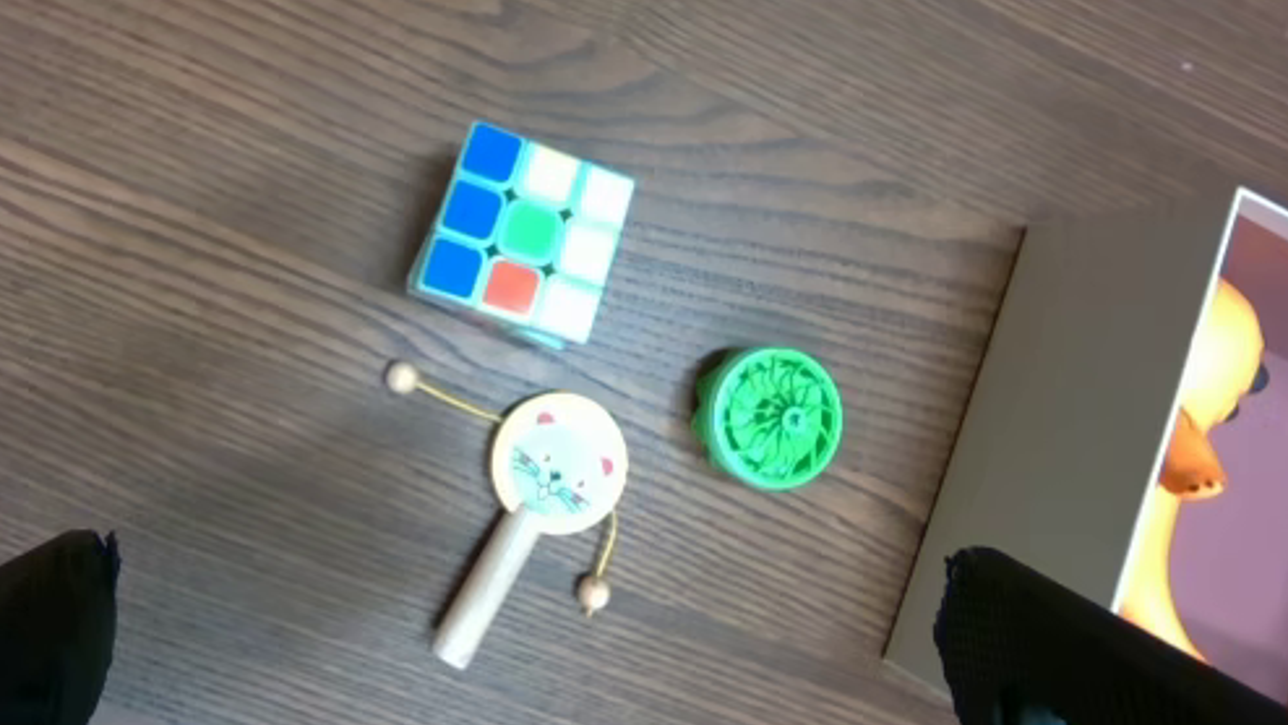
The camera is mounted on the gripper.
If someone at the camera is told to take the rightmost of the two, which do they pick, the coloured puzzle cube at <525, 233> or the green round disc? The green round disc
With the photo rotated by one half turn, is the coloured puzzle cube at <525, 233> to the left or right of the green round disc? Right
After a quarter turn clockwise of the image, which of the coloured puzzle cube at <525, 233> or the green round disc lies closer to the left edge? The green round disc
